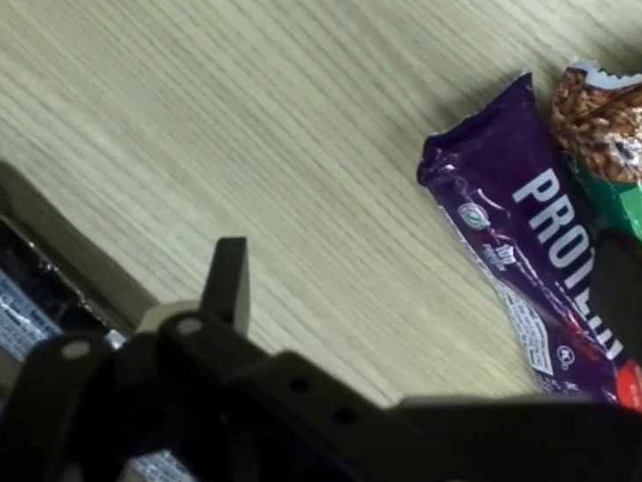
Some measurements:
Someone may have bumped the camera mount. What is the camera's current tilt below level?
70°
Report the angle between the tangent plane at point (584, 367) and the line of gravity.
39°
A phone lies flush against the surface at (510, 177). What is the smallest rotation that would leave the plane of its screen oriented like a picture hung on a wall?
60°
